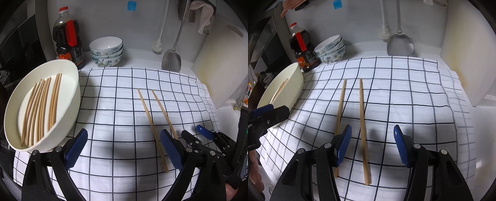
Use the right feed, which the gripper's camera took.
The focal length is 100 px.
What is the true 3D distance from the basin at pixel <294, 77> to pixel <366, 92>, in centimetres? 23.0
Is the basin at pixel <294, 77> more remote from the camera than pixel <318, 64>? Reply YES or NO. NO
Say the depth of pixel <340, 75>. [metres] 0.267
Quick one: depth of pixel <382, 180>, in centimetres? 11.3
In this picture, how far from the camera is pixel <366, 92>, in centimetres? 21.8
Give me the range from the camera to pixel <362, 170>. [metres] 0.127
